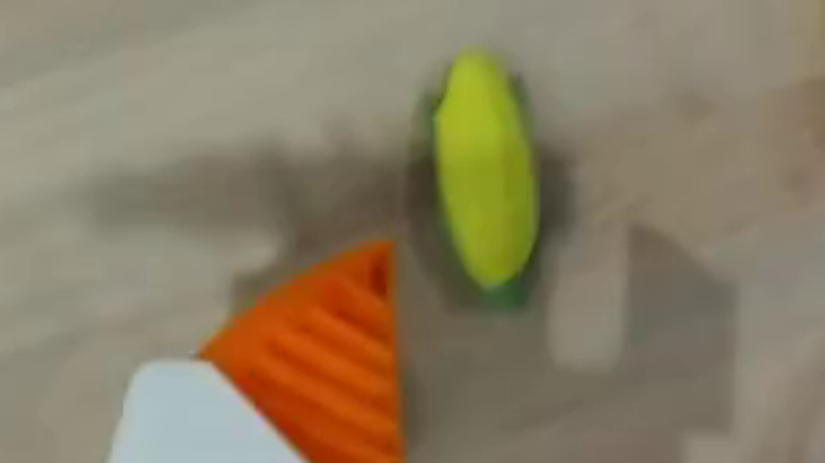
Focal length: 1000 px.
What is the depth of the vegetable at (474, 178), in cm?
35.5
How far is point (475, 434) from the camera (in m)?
0.371
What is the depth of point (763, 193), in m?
0.391
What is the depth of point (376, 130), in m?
0.381
